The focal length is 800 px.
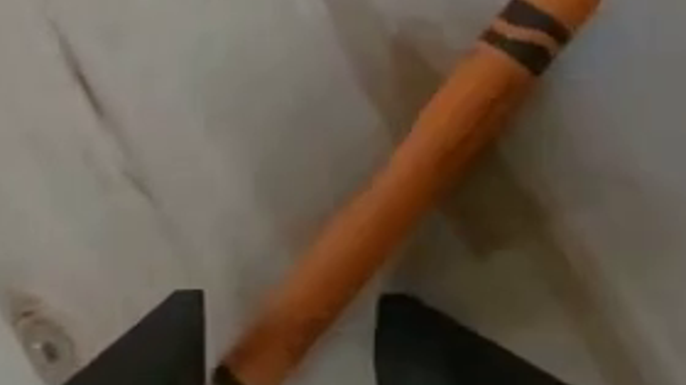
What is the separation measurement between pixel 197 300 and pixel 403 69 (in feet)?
0.133

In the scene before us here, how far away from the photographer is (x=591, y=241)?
0.349 feet

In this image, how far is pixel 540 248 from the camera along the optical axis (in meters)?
0.107

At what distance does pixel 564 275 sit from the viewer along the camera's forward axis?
0.107 m

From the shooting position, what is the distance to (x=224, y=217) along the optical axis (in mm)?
111

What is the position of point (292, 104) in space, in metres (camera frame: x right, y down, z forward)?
(-0.007, -0.012, 0.108)

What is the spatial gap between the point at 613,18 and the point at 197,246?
0.062 meters

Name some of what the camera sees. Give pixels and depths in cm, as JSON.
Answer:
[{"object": "orange crayon", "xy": [398, 199], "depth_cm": 10.3}]

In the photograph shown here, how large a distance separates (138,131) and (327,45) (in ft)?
0.096

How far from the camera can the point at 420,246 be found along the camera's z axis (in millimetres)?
109

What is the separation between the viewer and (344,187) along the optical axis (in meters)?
0.109

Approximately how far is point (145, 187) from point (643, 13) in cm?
6.8

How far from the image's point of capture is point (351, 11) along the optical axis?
0.348 ft

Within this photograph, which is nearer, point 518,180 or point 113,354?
point 113,354

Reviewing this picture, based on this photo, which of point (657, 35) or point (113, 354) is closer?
point (113, 354)

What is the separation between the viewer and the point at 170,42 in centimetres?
10.9

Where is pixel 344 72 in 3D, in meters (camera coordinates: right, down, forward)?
(0.000, -0.016, 0.107)
